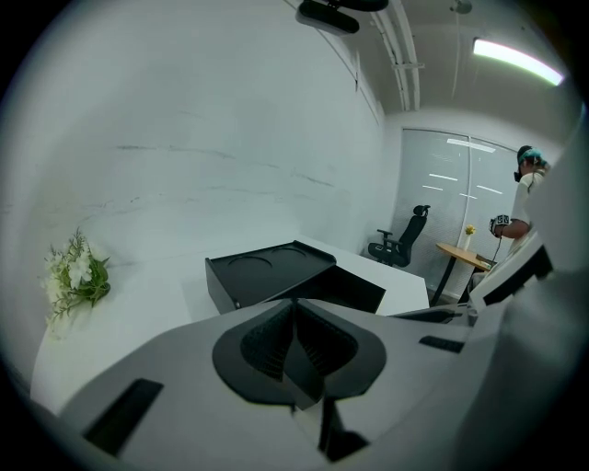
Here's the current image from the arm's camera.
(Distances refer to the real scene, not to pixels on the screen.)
<question>How distant is the point at (214,116) from the point at (400,284)? Tell me briefly.</question>
<answer>Approximately 0.754 m.</answer>
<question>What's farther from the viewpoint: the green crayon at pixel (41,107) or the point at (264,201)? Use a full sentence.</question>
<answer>This image doesn't seem to have a green crayon in it.</answer>
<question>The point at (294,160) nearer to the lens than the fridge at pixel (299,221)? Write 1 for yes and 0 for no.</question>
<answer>I can't answer that: there isn't a fridge in the photo.</answer>
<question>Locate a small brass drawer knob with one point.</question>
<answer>No small brass drawer knob in view, so I can't say.</answer>
<question>For this image, determine the depth of the box at pixel (268,271). Tell me briefly.</question>
<answer>Roughly 0.232 m from the viewpoint.</answer>
<question>Ranking the point at (320,130) and the point at (356,251) by distance from the camera, which comes out farther? Tell me briefly.</question>
<answer>The point at (356,251), it's more distant.</answer>
